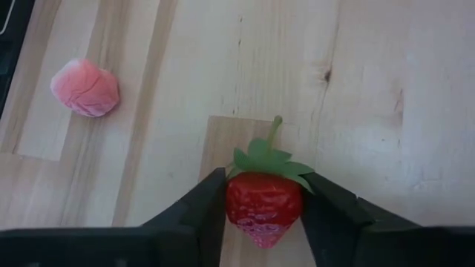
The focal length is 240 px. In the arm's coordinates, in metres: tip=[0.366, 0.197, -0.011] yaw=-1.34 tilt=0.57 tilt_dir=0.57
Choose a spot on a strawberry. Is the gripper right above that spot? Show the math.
Strawberry: pixel (266, 182)
Where the gripper would land: (262, 175)
Gap right in the picture ≈ 0.003 m
Gap up in the picture ≈ -0.003 m
Picture right, in the arm's axes = (cos(yaw), sin(yaw)) = (cos(-1.34), sin(-1.34)) = (0.229, -0.973)
Picture up, in the arm's axes = (-sin(yaw), cos(yaw)) = (0.973, 0.229)
Move = gap right × picture right + gap up × picture up = 0.003 × (0.229, -0.973) + (-0.003) × (0.973, 0.229) = (-0.002, -0.004) m
Target = tip + move = (0.366, 0.197) + (-0.002, -0.004) = (0.364, 0.193) m
Length of the move = √((-0.002)² + (-0.004)²) = 0.004 m
Lined up (within 0.02 m)? 0.004 < 0.02, so yes
